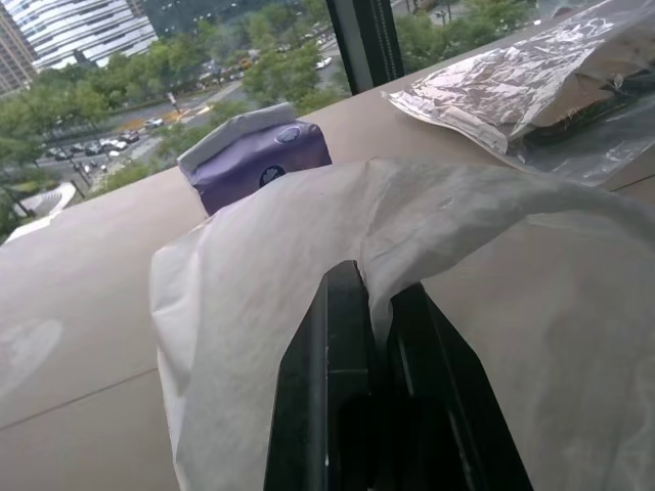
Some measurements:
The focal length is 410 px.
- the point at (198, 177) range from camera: 0.32 m
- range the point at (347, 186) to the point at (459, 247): 0.07 m
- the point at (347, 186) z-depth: 0.14 m
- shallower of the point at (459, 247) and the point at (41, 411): the point at (459, 247)
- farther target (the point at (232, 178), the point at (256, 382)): the point at (232, 178)
